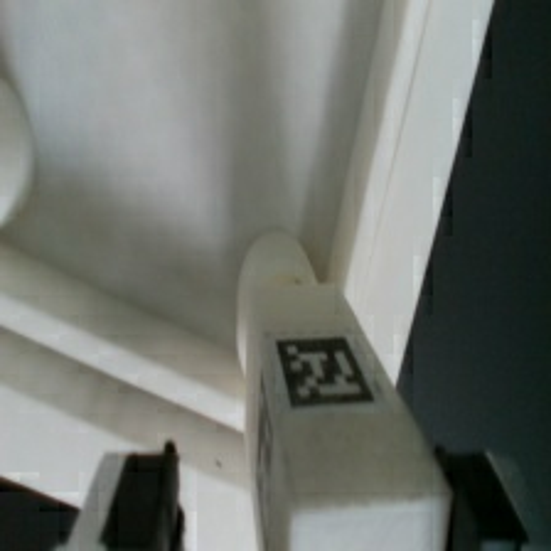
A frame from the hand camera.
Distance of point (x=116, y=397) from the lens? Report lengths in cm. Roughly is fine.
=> 14 centimetres.
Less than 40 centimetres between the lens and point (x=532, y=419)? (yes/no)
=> Yes.
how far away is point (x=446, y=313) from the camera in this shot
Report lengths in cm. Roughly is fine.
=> 18 centimetres.
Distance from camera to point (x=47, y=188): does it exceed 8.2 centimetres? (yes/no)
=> Yes.
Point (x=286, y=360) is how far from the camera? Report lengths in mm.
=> 83 millimetres.
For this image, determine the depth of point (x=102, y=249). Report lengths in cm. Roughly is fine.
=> 16 centimetres.
